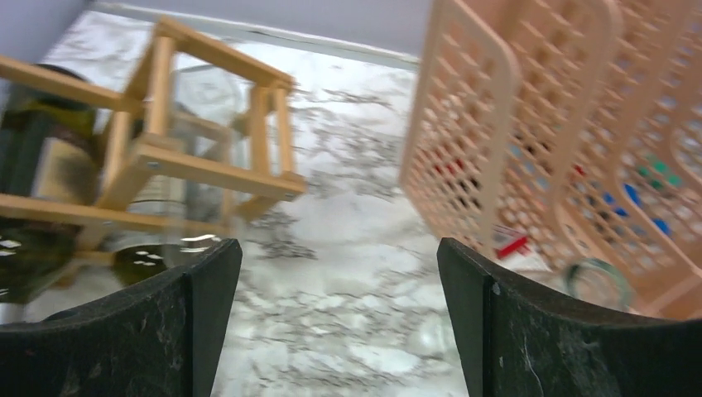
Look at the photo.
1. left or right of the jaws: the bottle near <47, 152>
left
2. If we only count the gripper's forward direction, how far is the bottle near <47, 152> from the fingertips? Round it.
14 centimeters
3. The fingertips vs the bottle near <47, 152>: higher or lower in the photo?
lower
